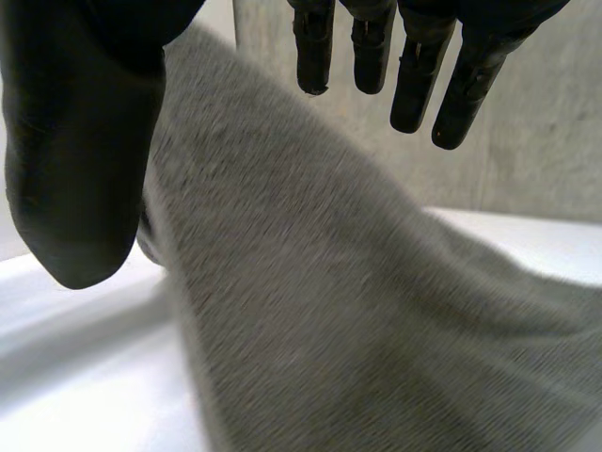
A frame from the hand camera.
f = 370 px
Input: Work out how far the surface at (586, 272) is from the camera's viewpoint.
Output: 470mm
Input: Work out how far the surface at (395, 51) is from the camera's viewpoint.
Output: 696mm
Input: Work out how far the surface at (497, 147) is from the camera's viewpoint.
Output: 640mm
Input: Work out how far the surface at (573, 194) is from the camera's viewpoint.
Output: 595mm
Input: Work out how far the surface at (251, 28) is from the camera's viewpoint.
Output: 873mm
